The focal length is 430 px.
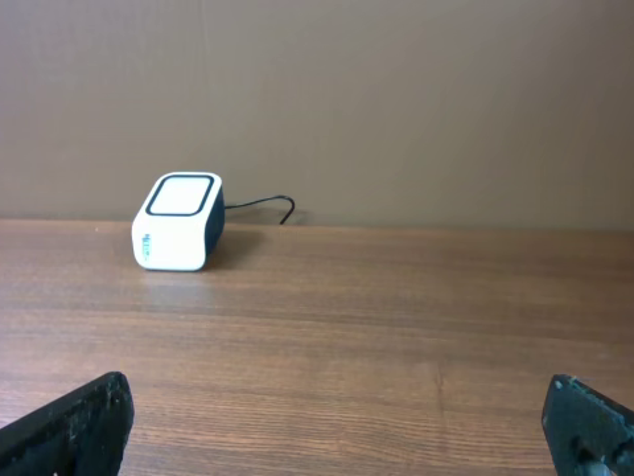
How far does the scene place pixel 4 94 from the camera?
626 mm

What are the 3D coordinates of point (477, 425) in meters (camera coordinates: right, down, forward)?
(0.117, 0.136, 0.305)

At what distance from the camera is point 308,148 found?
60.1cm

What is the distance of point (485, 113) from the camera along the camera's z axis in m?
0.549

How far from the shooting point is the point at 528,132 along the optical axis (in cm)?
55.2

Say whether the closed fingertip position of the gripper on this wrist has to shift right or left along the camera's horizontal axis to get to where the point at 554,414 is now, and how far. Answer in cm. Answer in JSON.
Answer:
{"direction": "right", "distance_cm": 4.6}

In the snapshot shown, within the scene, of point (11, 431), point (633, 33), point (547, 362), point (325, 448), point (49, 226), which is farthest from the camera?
point (49, 226)

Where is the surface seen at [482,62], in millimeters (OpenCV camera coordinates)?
(208, -219, 524)

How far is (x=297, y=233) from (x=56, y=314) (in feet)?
0.993

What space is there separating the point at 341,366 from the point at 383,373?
36 millimetres

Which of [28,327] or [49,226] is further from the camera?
[49,226]

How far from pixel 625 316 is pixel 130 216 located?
2.202ft

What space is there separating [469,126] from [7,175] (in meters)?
0.695

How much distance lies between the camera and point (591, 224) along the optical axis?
59.2 centimetres

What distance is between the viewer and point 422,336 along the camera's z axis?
39.7 cm

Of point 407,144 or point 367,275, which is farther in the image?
point 407,144

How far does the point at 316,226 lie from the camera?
2.069 feet

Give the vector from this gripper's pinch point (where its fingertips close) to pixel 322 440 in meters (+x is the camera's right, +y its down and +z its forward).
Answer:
(0.000, 0.107, 0.205)

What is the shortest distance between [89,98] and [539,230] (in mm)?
665

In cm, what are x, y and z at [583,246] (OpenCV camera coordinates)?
(35.4, 1.1, 55.0)

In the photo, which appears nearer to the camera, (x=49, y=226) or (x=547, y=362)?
(x=547, y=362)

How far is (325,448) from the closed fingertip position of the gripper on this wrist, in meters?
0.228

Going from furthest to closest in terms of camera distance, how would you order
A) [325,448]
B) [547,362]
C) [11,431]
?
1. [547,362]
2. [325,448]
3. [11,431]

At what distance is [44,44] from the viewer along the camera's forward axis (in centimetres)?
58.9

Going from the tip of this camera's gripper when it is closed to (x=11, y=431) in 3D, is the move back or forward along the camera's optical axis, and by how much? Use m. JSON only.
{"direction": "back", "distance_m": 0.027}

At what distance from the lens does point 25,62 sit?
603 mm

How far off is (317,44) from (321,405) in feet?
1.413
